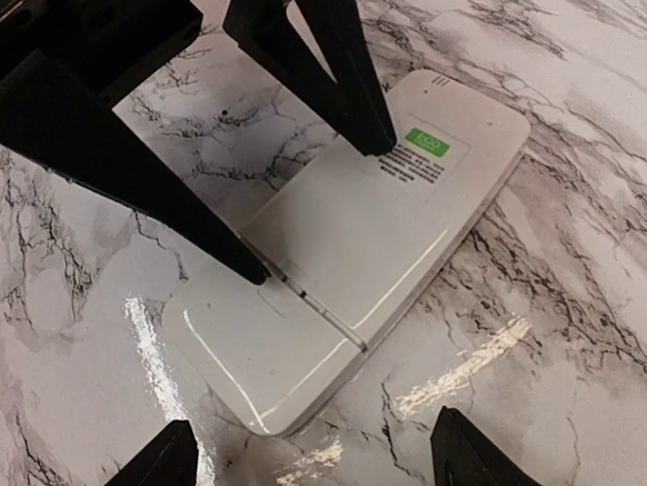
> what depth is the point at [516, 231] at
12.4 centimetres.
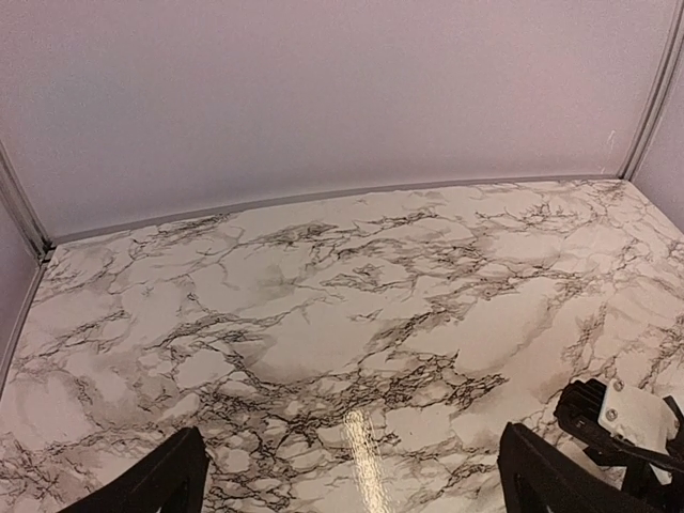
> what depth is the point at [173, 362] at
32.0 centimetres.
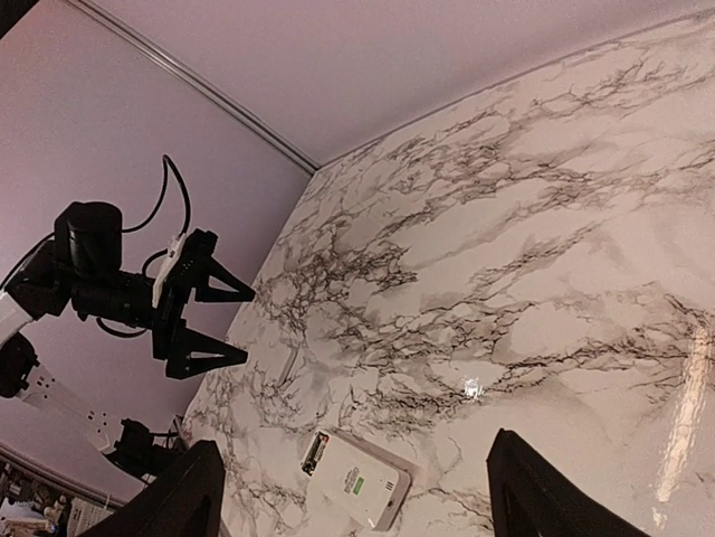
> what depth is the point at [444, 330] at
33.7 centimetres.
